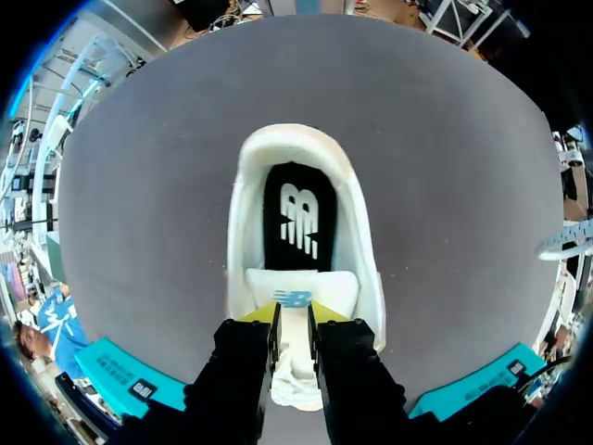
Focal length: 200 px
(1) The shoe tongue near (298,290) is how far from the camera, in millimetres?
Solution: 113
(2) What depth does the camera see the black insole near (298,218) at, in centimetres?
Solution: 15.2
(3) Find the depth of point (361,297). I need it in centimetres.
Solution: 10.9
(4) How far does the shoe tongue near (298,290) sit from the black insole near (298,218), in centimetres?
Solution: 6.0
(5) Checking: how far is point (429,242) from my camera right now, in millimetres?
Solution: 182
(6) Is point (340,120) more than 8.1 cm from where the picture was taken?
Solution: Yep
